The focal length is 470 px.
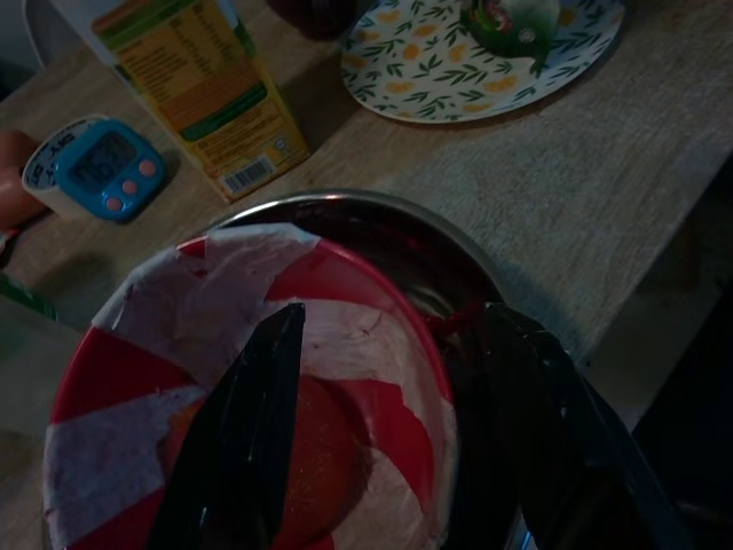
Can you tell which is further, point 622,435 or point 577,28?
point 577,28

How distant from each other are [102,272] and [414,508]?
28.9cm

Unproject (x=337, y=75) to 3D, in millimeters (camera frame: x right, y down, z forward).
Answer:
(-29, -164, 388)

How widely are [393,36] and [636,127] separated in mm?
208

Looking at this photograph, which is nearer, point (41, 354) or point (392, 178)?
point (41, 354)

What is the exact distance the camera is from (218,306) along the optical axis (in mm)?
196

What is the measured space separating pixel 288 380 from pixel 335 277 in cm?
9.2

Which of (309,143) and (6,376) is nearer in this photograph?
(6,376)

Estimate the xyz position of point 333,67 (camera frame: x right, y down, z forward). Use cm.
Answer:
(-3.2, -17.4, 39.5)

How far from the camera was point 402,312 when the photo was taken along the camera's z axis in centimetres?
15.1

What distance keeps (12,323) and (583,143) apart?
0.31 m

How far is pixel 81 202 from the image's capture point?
0.35 metres

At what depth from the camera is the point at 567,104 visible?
0.30m

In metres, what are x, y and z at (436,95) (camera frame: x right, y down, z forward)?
(0.046, -0.125, 0.330)

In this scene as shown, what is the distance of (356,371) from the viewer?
0.21 metres

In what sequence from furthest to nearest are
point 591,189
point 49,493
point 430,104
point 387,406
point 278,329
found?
point 430,104, point 591,189, point 387,406, point 49,493, point 278,329

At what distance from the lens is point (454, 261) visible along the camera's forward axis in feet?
0.62

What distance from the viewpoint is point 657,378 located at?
2.719 feet

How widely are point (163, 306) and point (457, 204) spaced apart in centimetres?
17.6

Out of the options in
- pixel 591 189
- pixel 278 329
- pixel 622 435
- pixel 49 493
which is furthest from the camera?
pixel 591 189

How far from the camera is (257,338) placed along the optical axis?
88 mm

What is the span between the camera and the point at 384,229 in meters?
0.21

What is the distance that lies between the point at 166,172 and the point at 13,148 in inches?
6.19
